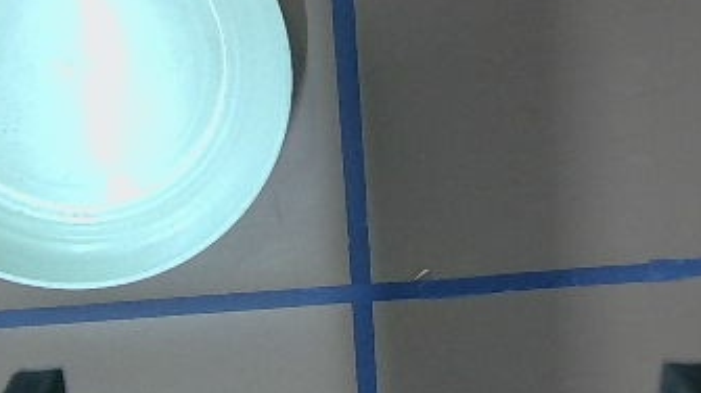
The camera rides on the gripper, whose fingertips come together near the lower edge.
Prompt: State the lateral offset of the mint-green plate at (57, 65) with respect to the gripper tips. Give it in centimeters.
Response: 12.0 cm left

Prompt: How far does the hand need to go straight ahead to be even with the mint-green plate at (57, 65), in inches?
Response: 10.8 in

